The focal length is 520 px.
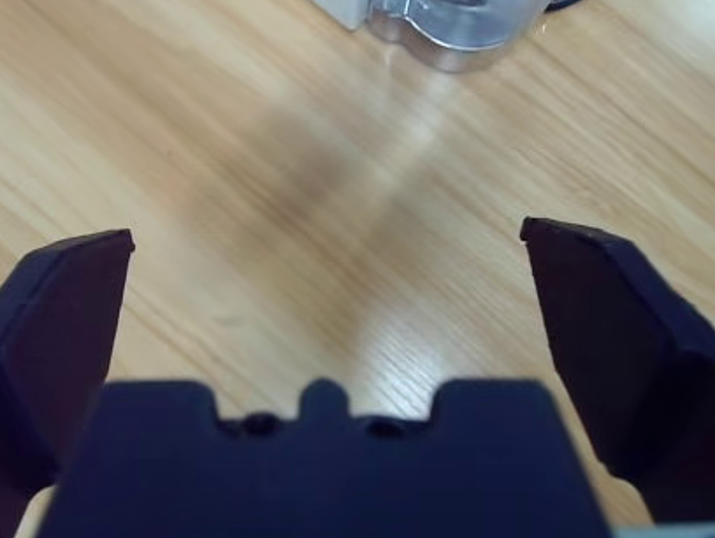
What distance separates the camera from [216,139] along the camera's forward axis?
259 mm

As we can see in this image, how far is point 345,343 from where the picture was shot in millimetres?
258

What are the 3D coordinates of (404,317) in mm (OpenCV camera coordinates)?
(23, 24, 259)

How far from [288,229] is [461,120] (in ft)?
0.332

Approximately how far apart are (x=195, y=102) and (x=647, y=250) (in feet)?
0.769

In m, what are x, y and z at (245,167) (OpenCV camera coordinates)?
(-0.057, -0.051, 0.259)

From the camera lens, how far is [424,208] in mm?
260

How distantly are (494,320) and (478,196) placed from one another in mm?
62

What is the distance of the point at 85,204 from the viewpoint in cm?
25.7

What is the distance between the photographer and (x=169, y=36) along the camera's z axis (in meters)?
0.260

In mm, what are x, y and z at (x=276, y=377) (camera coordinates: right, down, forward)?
(-40, 54, 258)

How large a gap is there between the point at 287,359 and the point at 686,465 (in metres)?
0.197

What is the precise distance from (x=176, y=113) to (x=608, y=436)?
24.0cm

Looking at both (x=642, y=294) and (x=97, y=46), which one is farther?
(x=97, y=46)

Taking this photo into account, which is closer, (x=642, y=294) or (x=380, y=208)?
(x=642, y=294)

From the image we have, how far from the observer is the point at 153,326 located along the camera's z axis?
0.257 metres

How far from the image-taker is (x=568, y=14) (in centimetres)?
26.4

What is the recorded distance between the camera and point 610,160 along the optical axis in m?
0.263

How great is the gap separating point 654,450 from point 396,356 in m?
0.176

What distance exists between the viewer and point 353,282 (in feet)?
0.849
